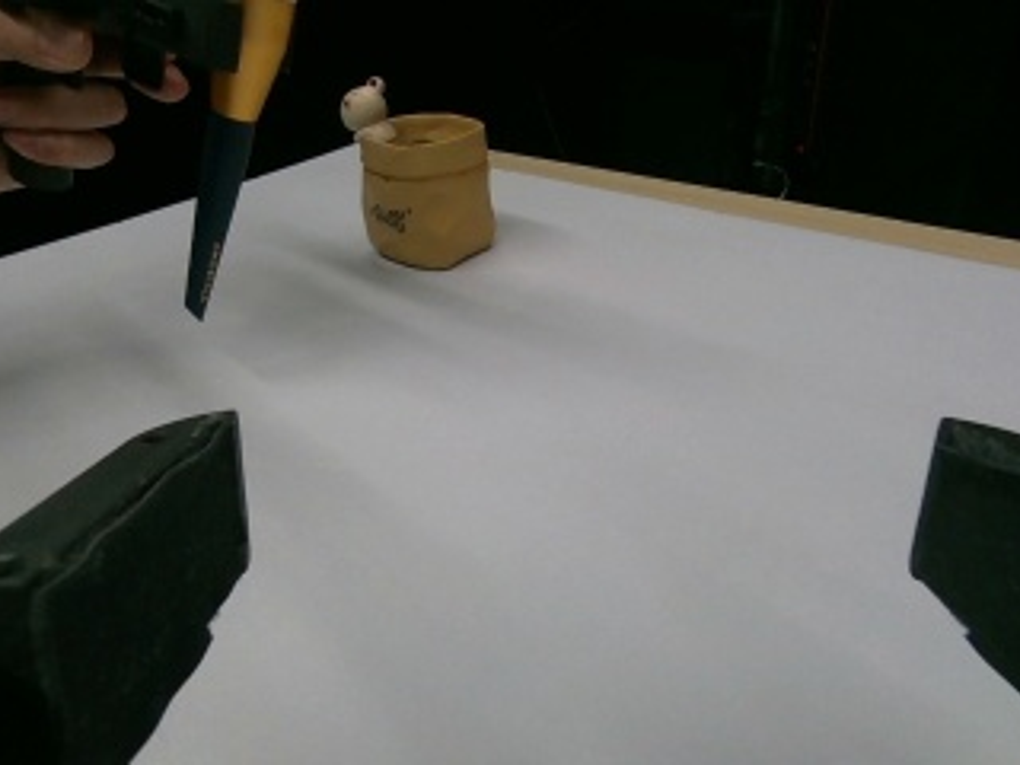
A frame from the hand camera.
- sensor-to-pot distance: 40.3 centimeters.
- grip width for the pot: 7.6 centimeters.
